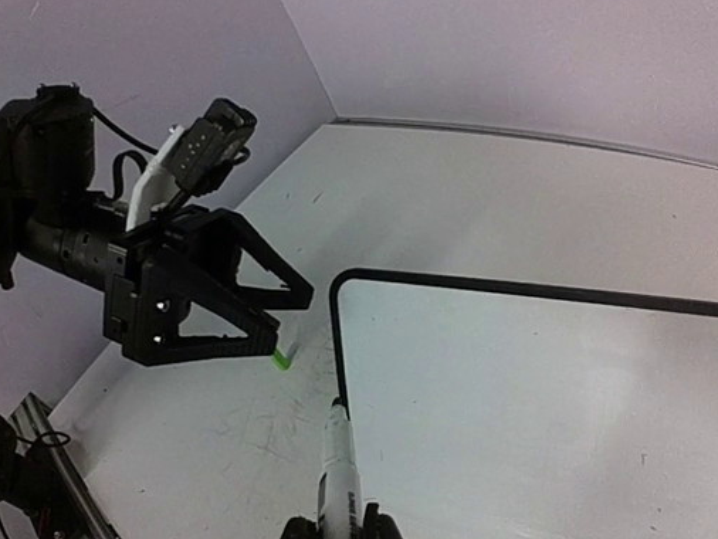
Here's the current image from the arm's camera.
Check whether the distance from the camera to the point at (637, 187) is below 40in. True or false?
True.
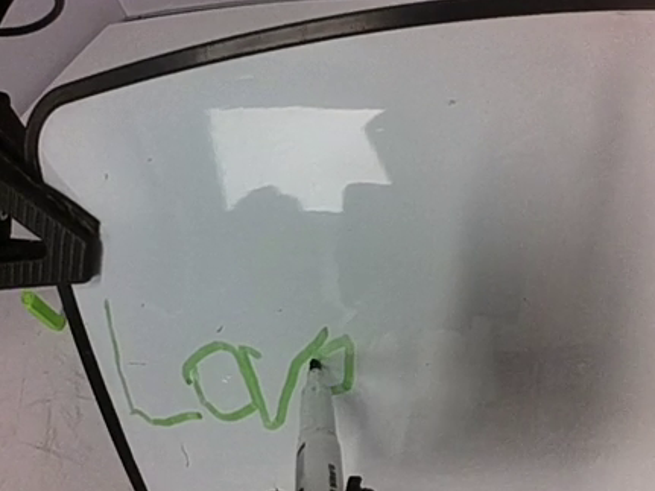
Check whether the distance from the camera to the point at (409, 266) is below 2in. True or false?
False.
